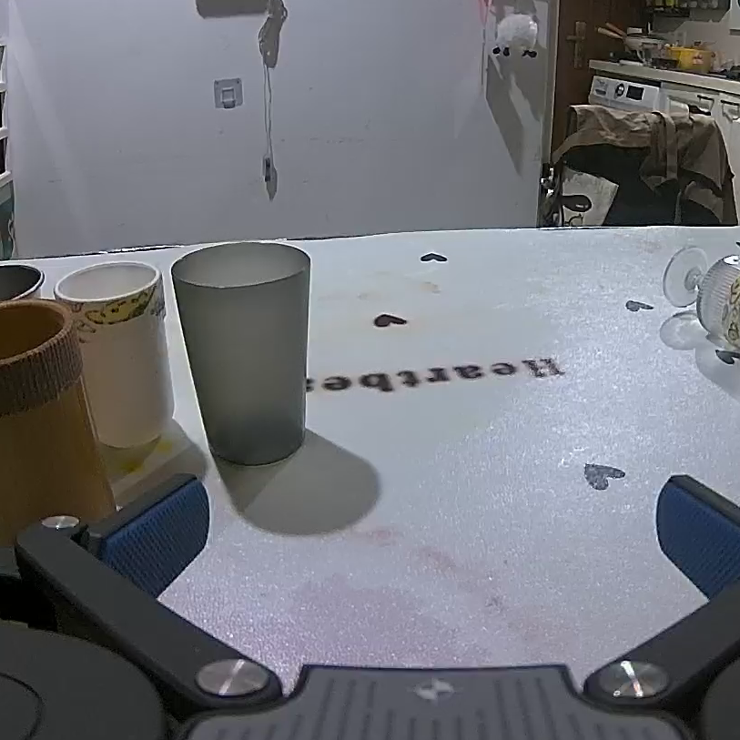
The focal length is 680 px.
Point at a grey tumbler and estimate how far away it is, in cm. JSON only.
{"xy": [244, 292], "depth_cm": 33.3}
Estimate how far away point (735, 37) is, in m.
2.76
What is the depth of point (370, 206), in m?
1.39
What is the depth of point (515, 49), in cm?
129.6
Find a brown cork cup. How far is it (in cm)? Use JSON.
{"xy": [6, 382], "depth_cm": 22.6}
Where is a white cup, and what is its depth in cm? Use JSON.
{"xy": [117, 300], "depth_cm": 33.5}
